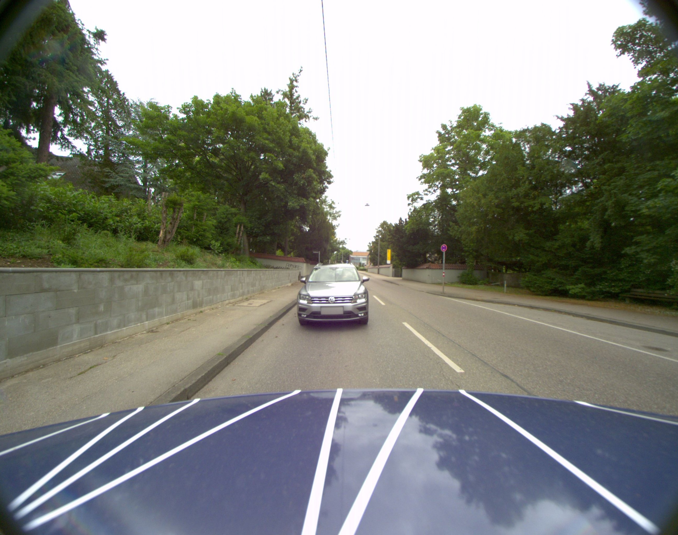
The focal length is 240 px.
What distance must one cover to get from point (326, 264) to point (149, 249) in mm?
69709

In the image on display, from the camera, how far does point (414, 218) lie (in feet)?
81.0

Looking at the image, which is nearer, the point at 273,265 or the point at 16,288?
the point at 16,288

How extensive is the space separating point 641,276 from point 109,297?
18.2m

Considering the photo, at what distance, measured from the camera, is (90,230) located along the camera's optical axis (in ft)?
23.7

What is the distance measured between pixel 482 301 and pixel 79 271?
46.6ft

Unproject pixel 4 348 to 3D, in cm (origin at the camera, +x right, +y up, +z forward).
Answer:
(-389, -90, 276)

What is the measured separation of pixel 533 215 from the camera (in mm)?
13896

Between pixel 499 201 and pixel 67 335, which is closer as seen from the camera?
pixel 67 335

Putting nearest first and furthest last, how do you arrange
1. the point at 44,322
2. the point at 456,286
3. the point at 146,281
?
the point at 44,322 → the point at 146,281 → the point at 456,286

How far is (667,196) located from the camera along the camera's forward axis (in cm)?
645

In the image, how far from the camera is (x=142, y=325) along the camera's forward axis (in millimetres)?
4691

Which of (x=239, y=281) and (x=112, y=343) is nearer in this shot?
(x=112, y=343)

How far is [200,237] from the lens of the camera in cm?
1091

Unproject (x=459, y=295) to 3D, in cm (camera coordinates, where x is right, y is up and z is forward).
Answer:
(711, -152, 1422)

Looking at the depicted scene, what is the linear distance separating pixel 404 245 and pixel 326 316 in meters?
22.6

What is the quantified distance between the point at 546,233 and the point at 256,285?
16.0 metres

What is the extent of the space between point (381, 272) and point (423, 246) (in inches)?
1012

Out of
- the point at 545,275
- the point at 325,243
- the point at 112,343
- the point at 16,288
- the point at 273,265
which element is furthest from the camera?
the point at 325,243

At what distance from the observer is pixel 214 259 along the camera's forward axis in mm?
11994

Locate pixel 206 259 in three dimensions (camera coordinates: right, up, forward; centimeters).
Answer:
(-633, 50, 1129)

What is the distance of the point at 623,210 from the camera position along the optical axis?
30.5ft

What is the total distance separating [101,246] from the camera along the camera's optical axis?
667 centimetres
